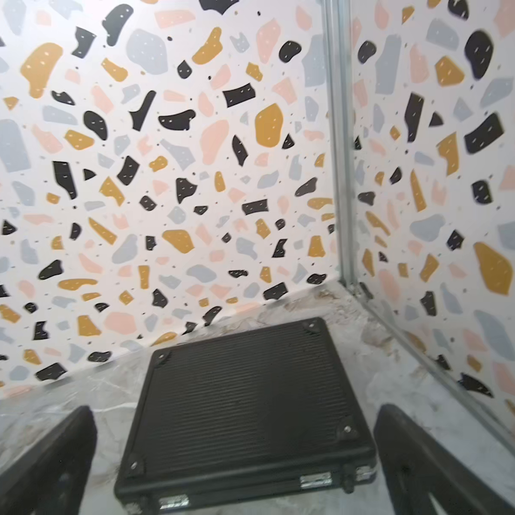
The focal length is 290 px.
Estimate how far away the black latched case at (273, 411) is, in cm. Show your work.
Physical size ≈ 28.4 cm
Edge pixels: (132, 427), (357, 402)
Apparent size = √((357 − 132)² + (427 − 402)²) = 226 px
Distance from the camera = focal length × physical size ÷ apparent size = 290 × 28.4 ÷ 226 = 36.4 cm
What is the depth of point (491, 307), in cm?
35.5
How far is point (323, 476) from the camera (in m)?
0.31
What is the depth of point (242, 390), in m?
0.39
